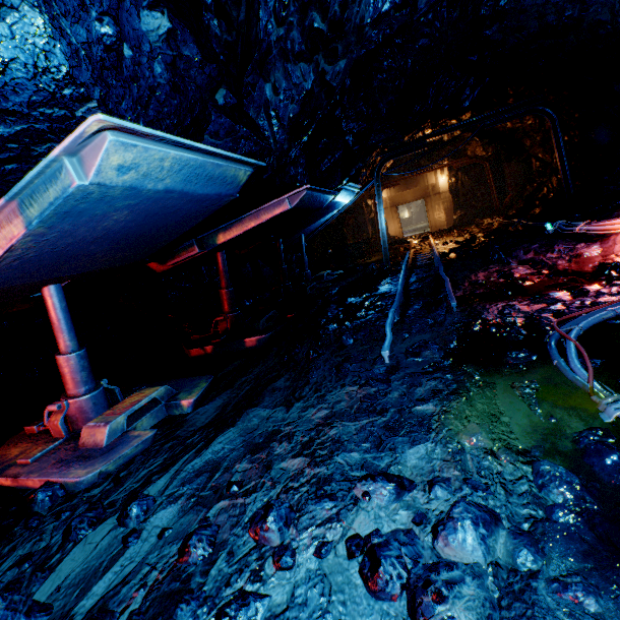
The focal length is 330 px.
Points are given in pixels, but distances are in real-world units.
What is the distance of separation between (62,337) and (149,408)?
1109 millimetres

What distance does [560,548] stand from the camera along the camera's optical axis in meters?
1.36

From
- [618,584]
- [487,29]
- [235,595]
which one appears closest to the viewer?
[618,584]

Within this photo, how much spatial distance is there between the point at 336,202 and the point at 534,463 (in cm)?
653

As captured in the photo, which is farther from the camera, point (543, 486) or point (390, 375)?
point (390, 375)

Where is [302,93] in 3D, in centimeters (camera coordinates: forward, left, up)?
(335, 8, 226)

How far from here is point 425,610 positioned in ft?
3.95

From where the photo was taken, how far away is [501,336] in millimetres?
3415

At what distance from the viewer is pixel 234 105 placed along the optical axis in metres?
3.11

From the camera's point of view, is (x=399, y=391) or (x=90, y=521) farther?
(x=399, y=391)

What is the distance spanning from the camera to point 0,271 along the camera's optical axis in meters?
2.31

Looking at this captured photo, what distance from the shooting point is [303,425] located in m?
2.73

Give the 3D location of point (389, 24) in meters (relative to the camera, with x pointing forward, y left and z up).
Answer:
(3.11, -0.78, 2.77)

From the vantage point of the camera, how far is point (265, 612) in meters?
1.40

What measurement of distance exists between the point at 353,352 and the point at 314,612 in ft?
9.31

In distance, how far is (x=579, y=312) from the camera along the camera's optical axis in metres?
3.22

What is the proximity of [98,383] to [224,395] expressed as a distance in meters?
1.39

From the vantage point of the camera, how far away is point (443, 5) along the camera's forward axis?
5.05m

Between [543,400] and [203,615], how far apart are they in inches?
96.0

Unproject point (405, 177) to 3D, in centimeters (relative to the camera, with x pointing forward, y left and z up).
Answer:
(1886, -559, 779)

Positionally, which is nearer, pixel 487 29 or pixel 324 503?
pixel 324 503

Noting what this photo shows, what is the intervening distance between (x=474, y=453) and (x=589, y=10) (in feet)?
24.9

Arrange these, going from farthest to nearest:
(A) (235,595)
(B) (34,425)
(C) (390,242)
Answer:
(C) (390,242), (B) (34,425), (A) (235,595)
